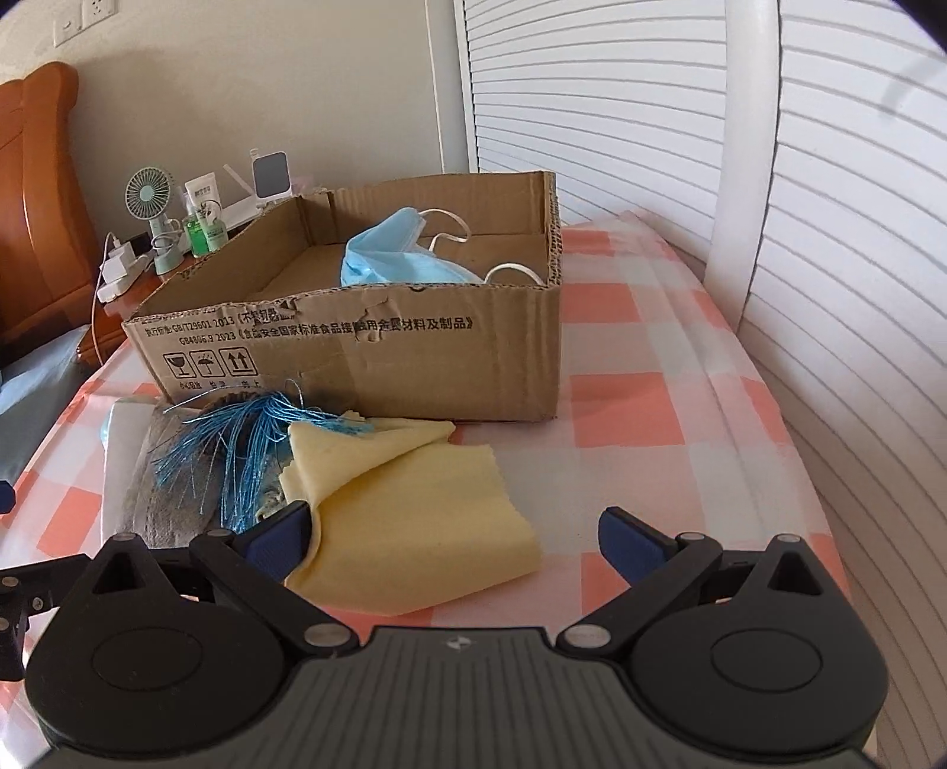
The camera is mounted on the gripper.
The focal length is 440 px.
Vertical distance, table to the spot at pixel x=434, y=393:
22mm
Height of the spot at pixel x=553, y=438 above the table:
0mm
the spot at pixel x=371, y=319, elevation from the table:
64mm
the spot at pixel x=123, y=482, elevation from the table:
25mm
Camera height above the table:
159mm
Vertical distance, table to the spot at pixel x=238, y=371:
37mm
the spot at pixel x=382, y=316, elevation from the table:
66mm
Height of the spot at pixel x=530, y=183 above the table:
59mm
